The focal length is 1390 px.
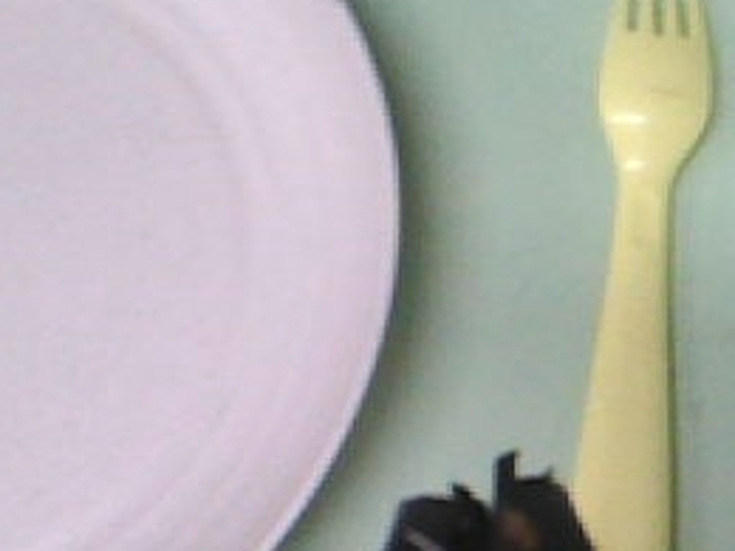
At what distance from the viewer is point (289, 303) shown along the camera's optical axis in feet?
1.041

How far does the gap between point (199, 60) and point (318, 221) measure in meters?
0.052

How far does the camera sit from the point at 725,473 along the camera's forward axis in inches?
11.71

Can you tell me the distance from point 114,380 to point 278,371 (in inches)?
1.43

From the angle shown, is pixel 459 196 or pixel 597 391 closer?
pixel 597 391

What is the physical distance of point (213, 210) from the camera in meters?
0.325

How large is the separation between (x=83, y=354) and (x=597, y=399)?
115mm

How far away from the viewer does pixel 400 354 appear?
0.314m

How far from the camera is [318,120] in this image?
31.6 cm

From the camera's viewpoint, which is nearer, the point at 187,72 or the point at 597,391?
the point at 597,391

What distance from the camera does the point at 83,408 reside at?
0.314 meters

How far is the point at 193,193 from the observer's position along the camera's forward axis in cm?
32.6

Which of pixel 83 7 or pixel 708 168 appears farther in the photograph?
pixel 83 7

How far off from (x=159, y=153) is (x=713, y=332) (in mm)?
134

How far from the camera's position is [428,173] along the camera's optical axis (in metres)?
0.326

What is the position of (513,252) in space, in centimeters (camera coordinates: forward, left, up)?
(31.8, -3.3, 0.5)

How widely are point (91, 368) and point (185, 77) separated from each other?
2.85 inches

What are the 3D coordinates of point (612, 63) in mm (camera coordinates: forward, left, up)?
(324, -58, 50)

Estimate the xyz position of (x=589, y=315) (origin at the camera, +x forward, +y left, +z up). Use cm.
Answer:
(31.2, -5.0, -0.9)

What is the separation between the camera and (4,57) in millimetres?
341

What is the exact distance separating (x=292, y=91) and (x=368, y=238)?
0.045 m
